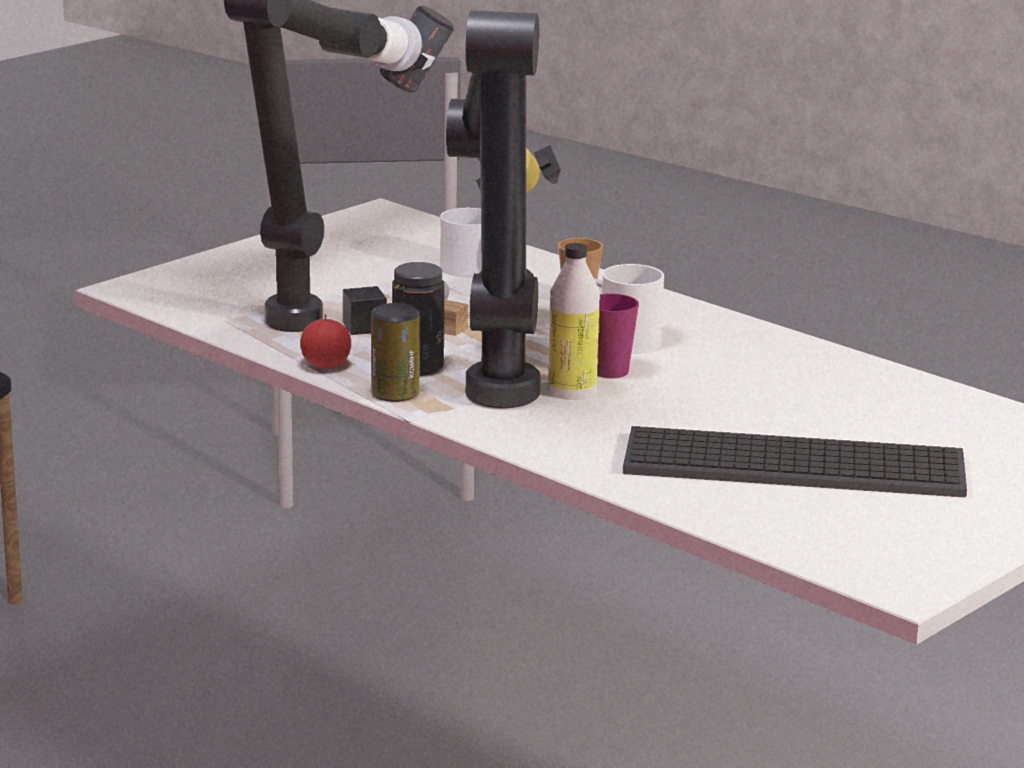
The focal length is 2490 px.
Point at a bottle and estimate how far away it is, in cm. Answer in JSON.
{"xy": [573, 329], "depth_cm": 336.6}
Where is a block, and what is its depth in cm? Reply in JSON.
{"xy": [360, 308], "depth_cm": 360.2}
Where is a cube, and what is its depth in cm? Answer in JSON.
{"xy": [455, 317], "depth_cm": 360.8}
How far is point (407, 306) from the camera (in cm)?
338.1
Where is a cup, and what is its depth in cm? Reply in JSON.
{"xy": [616, 334], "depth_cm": 344.6}
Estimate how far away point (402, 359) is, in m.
3.360
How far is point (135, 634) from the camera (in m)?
4.669
